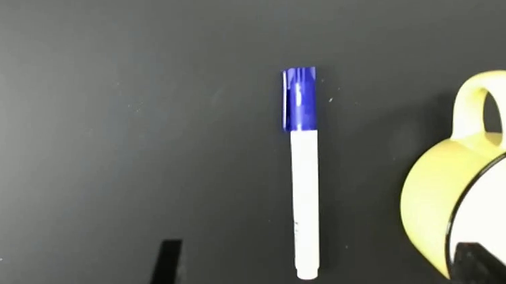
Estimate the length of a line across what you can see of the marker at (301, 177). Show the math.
True size ≈ 13.3 cm
Endpoints: (298, 68), (304, 279)
Apparent size = sqrt((304 - 298)^2 + (279 - 68)^2) = 211 px
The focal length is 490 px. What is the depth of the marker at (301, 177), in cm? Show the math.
Depth = focal length * true size / apparent size = 490 * 13.3 / 211 = 30.9 cm
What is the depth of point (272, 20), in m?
0.296
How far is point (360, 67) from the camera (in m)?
0.302
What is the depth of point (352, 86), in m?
0.304
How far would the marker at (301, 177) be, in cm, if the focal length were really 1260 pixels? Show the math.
Depth = focal length * true size / apparent size = 1260 * 13.3 / 211 = 79.4 cm
